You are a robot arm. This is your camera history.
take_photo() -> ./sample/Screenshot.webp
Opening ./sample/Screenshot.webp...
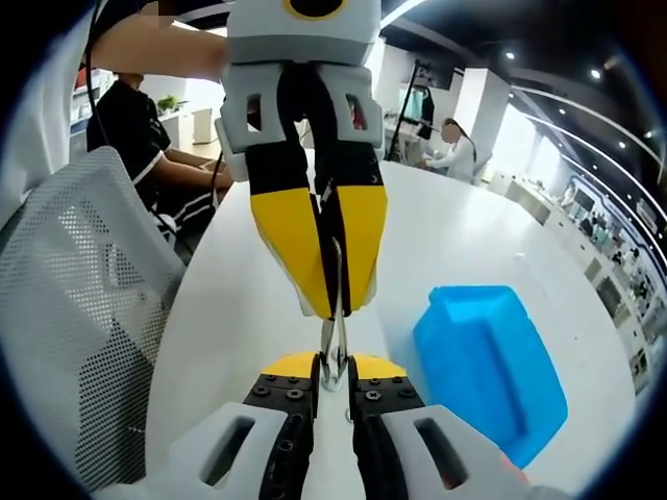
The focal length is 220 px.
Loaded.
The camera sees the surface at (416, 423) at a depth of 4.9 centimeters.
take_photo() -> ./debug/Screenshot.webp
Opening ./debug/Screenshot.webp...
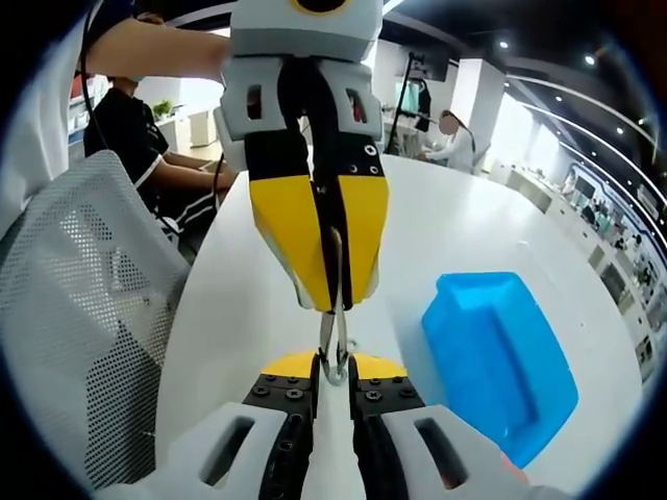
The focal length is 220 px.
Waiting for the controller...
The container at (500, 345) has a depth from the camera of 16.7 centimeters.
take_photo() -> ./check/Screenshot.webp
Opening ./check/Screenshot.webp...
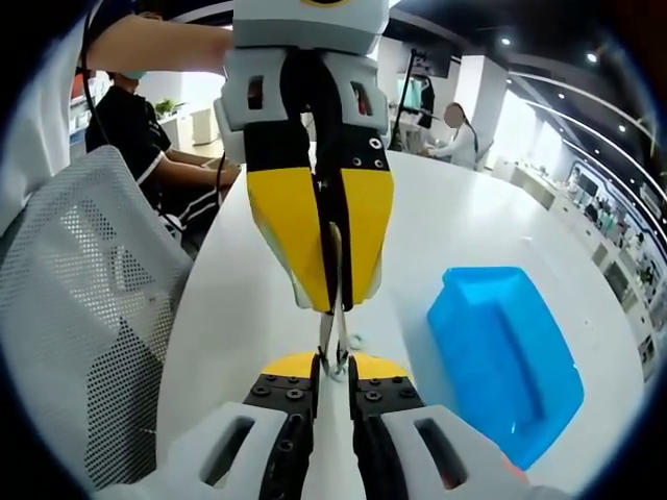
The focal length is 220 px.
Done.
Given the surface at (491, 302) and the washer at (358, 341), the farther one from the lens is the surface at (491, 302).
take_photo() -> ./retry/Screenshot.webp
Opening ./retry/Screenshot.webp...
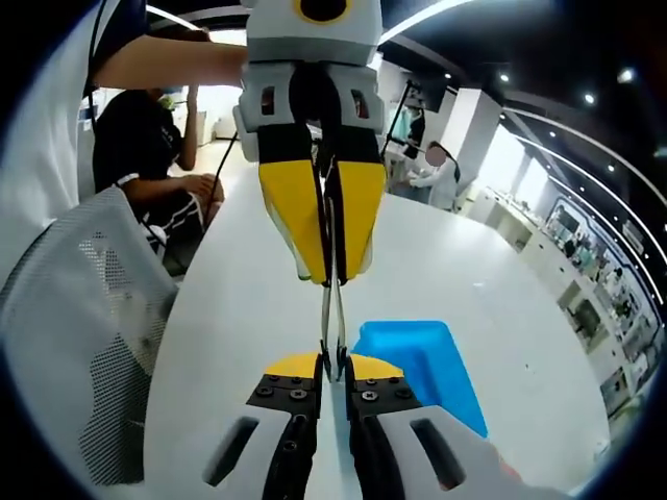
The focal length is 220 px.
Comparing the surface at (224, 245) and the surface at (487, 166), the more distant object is the surface at (487, 166).
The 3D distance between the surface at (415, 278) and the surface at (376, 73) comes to 35.9 centimeters.
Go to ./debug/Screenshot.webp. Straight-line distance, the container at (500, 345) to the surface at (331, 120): 24.5 centimeters.
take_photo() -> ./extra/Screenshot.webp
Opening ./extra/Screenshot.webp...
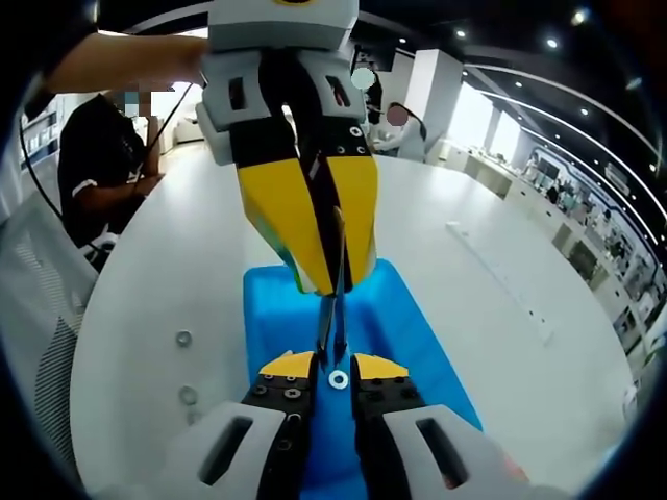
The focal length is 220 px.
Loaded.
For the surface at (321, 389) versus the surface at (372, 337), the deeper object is the surface at (372, 337).
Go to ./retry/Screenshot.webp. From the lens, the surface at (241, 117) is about 7.9 centimeters away.
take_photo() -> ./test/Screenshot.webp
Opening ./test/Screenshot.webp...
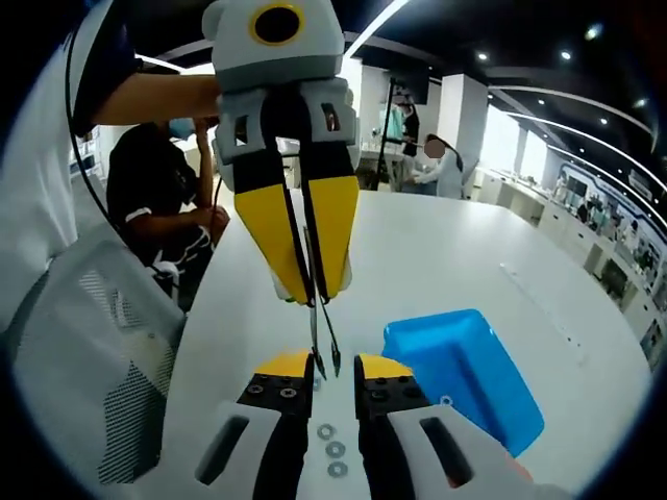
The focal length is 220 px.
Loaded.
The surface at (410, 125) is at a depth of 184.0 centimeters.
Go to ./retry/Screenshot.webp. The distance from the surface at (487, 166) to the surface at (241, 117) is 495.6 centimeters.
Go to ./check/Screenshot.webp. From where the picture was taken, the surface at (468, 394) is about 11.2 centimeters away.
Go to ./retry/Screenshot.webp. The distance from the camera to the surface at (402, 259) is 43.7 centimeters.
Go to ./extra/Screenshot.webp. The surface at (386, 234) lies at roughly 32.1 centimeters from the camera.
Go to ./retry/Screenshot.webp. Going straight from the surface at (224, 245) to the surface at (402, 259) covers 33.7 centimeters.
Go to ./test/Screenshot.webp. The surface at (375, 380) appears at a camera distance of 7.9 centimeters.
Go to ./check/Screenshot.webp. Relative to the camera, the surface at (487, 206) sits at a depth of 42.9 centimeters.
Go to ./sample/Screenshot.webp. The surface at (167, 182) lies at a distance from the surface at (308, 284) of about 71.6 centimeters.
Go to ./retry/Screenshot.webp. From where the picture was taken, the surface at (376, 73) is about 10.0 centimeters away.
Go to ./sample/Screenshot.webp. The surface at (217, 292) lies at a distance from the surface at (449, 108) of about 461.4 centimeters.
